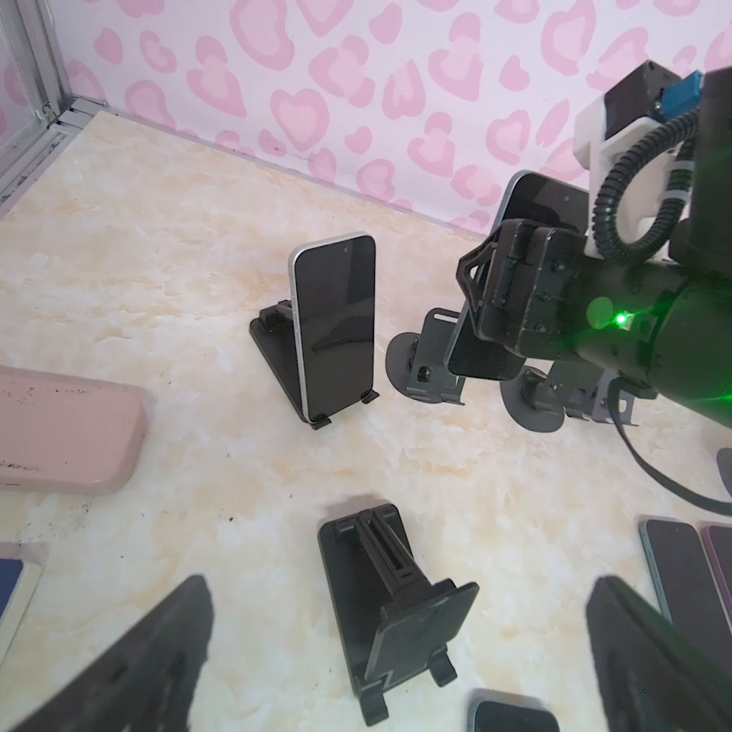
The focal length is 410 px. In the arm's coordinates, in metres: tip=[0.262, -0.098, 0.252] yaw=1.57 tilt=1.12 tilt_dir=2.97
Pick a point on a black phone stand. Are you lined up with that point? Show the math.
Black phone stand: pixel (400, 616)
Going straight down, the gripper lands at: (275, 657)
Offset right in the image ~ 0.055 m
Offset up in the image ~ 0.014 m
Image right, in the arm's axes = (cos(yaw), sin(yaw)) = (cos(1.57), sin(1.57)) = (0.001, 1.000)
Image up, in the arm's axes = (-sin(yaw), cos(yaw)) = (-1.000, 0.001)
Move = offset right * image right + offset up * image up = 0.055 * (0.001, 1.000) + 0.014 * (-1.000, 0.001) = (-0.014, 0.055) m
Target = tip + move = (0.262, -0.098) + (-0.014, 0.055) = (0.248, -0.043) m
Distance to move = sqrt((-0.014)**2 + 0.055**2) = 0.057 m
Lined up (within 0.02 m)? 0.057 >= 0.02, so no
